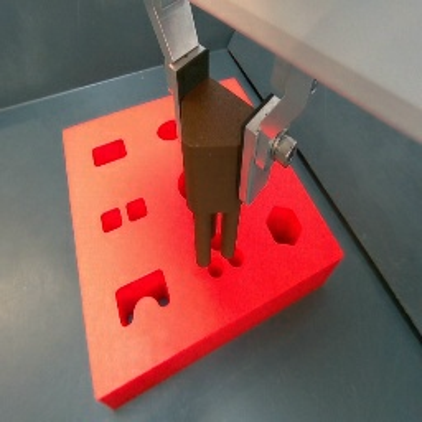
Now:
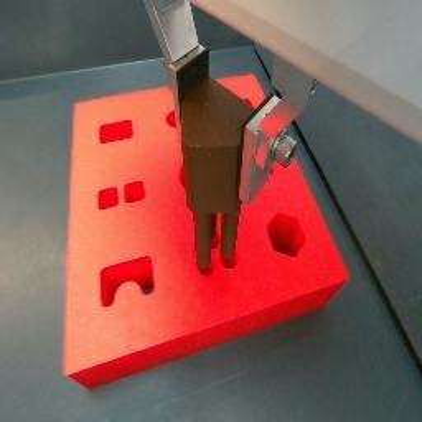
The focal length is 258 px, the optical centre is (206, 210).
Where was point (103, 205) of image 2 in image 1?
[107, 228]
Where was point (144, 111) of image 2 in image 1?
[134, 128]
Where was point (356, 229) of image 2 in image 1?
[343, 209]
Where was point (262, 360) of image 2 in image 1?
[274, 345]
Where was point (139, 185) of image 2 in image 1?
[140, 202]
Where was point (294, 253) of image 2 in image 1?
[292, 241]
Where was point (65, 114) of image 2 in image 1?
[49, 141]
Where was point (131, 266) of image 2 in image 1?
[143, 282]
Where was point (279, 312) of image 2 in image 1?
[285, 298]
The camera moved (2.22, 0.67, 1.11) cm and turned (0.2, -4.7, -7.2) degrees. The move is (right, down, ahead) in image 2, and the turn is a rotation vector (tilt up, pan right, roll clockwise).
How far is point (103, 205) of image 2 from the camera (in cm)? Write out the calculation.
In image 1: (107, 228)
Lens distortion: small
With the camera's turn undone = (107, 228) rotated by (-0.2, 4.7, 7.2) degrees = (129, 217)
Shift in x = 129 − 103 = 26 px
Pixels from centre = 129 − 206 = -77 px
Depth = (focal length × move right − pixels from centre × move ahead) ÷ shift = (258 × 2.22 − (-77) × 1.11) ÷ 26 = (572.76 − (-85.47)) ÷ 26 = 658.23 ÷ 26 = 25.3 cm
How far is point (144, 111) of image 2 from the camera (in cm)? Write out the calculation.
In image 1: (134, 128)
Lens distortion: small, but non-square pixels can throw off triangulation
Estimated depth ≈ 30.0 cm
